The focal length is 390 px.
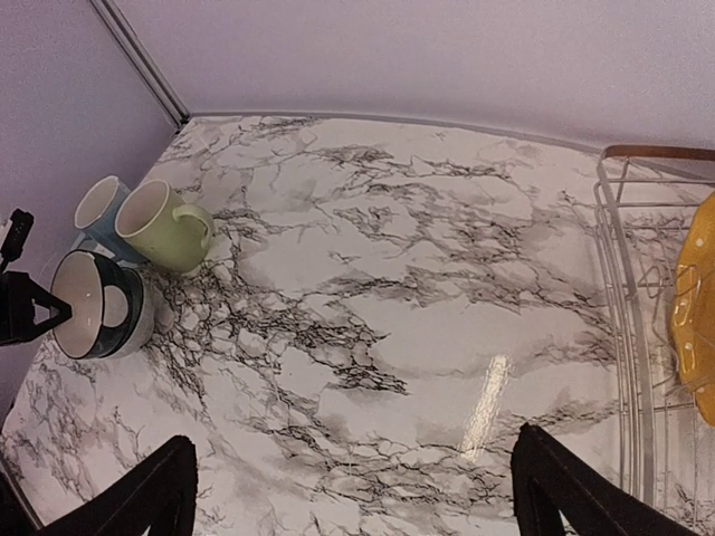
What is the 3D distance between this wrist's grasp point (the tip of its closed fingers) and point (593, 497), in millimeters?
61

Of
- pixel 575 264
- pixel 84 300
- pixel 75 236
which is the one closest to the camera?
pixel 575 264

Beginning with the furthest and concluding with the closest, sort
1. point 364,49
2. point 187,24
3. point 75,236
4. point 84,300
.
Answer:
1. point 75,236
2. point 187,24
3. point 364,49
4. point 84,300

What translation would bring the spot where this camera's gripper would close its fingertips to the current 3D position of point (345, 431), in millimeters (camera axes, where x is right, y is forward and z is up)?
(-3, 214, -89)

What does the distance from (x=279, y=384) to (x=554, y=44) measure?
44.2 centimetres

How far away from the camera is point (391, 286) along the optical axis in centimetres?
36.7

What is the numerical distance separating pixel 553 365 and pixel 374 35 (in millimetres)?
408

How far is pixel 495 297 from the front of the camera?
1.084ft

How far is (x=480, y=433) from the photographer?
0.903 feet

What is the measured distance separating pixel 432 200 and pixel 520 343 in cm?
17.9

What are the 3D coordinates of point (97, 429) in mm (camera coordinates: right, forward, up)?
(-306, 373, -200)

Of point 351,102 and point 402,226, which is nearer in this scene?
point 402,226

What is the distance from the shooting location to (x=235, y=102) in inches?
24.53

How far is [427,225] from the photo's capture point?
391 mm

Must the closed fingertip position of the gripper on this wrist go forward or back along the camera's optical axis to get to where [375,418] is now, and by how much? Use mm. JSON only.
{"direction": "forward", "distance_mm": 213}

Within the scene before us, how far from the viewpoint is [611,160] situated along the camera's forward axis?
364 mm

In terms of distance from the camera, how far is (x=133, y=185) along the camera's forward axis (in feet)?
2.182

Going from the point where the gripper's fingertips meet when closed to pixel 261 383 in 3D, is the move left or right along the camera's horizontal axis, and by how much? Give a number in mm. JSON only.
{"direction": "left", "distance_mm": 83}

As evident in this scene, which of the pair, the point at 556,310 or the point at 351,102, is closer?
the point at 556,310

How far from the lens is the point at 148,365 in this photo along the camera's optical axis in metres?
0.399

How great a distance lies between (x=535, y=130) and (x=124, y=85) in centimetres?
69.6

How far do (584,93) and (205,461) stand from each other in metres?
0.555

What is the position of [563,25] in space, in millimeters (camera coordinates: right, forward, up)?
(216, 293, 241)

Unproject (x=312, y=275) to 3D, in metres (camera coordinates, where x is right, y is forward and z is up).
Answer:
(-0.037, 0.399, -0.010)

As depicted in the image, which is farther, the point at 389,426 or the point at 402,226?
the point at 402,226

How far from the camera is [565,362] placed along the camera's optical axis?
0.925 feet

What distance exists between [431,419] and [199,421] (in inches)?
8.92
